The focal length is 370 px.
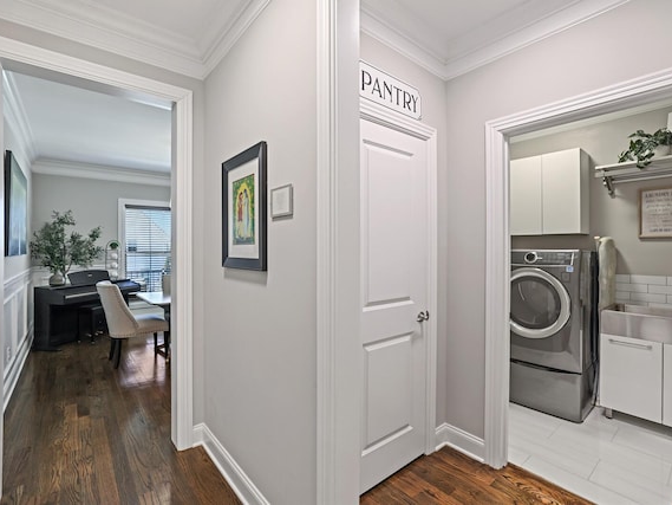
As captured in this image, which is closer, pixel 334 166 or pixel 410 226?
pixel 334 166

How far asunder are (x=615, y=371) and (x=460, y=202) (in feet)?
5.98

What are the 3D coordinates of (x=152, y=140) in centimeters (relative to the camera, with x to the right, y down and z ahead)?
(-217, -133, 437)

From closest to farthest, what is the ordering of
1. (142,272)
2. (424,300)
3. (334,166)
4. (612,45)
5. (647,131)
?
(334,166) → (612,45) → (424,300) → (647,131) → (142,272)

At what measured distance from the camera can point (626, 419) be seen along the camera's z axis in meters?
2.79

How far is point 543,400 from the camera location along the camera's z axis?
2927mm

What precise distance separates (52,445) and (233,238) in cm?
185

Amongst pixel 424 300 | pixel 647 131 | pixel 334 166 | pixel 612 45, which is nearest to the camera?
pixel 334 166

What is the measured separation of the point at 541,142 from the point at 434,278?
2261mm

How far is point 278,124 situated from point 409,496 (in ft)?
6.40

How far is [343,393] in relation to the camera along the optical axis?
1.35 metres

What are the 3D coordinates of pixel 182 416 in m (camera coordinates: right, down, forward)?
(-0.95, 1.02, 2.28)

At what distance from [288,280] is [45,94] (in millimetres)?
3118

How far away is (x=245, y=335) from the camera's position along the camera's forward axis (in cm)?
186

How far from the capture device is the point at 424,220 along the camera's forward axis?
2.27 m

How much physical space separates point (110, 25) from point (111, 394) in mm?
2810

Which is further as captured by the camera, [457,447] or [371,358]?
[457,447]

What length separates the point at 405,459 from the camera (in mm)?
2151

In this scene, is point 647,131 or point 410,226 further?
point 647,131

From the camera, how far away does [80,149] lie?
15.6ft

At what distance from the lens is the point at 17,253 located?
12.3ft

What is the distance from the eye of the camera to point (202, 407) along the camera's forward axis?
7.78 ft

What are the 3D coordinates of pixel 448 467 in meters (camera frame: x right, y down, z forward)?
(0.66, 1.26, 2.16)
